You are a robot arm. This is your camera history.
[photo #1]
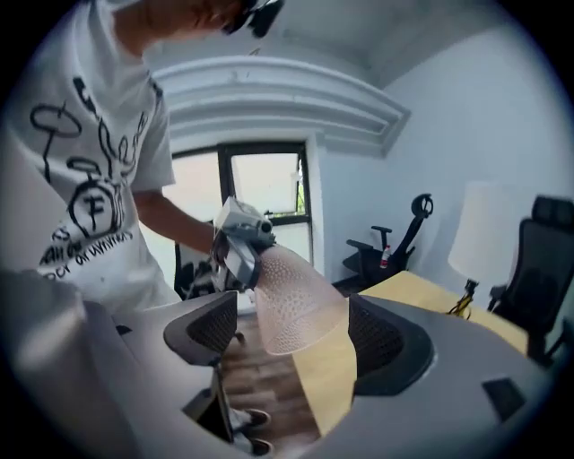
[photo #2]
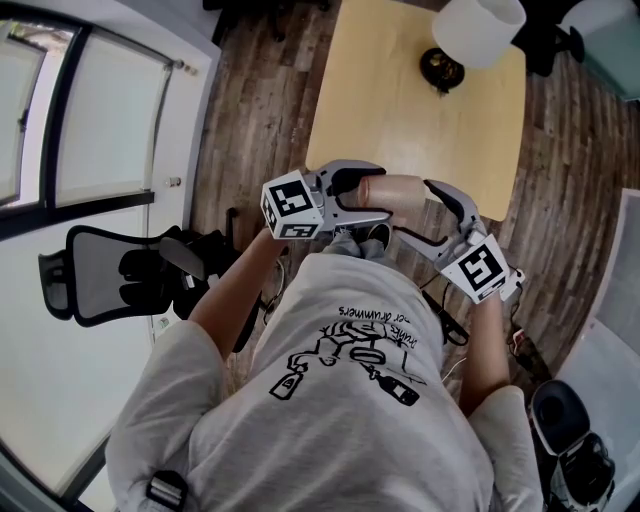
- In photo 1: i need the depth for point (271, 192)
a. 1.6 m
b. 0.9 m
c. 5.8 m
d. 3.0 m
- a.
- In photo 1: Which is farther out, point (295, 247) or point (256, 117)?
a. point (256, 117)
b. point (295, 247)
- b.
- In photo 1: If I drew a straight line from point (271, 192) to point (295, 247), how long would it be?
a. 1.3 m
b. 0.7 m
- b.
